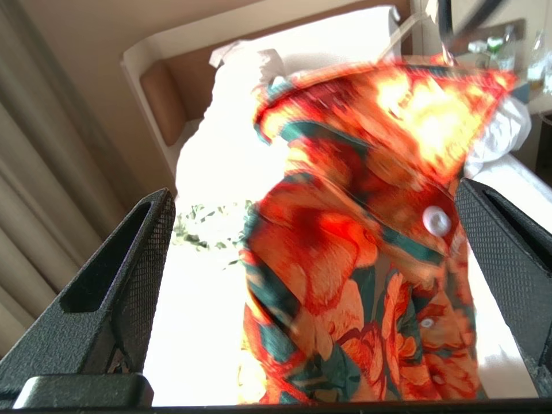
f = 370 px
What's the camera depth reading for the point at (517, 181)?
Answer: Approximately 1.00 m
At what distance from the camera does the point at (73, 185) appear?
Answer: Approximately 1.68 m
I'd like the distance from the camera to the point at (197, 296).
Answer: Approximately 0.98 m
Farther one, the point at (188, 92) or the point at (206, 183)?
Answer: The point at (188, 92)
Checking: how far is the point at (22, 85) from my camera right now?
Answer: Approximately 1.50 m
In this picture, how far from the camera is the point at (176, 115)?
Answer: Approximately 1.66 m
